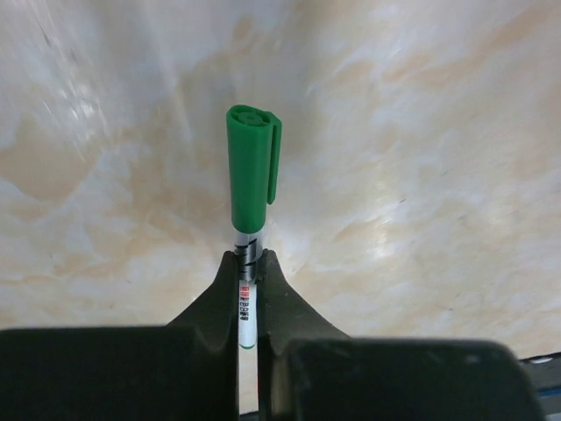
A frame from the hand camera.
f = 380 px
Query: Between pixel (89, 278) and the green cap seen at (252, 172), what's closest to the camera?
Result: The green cap seen at (252, 172).
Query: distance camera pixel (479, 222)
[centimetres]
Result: Around 17.5 cm.
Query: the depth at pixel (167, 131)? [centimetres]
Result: Around 11.9 cm.
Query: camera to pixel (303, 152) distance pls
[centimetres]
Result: Around 13.4 cm.
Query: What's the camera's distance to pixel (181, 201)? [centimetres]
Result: Around 13.9 cm.
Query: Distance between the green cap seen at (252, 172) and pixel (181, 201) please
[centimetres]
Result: Around 4.8 cm.
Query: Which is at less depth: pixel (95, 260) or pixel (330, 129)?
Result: Pixel (330, 129).
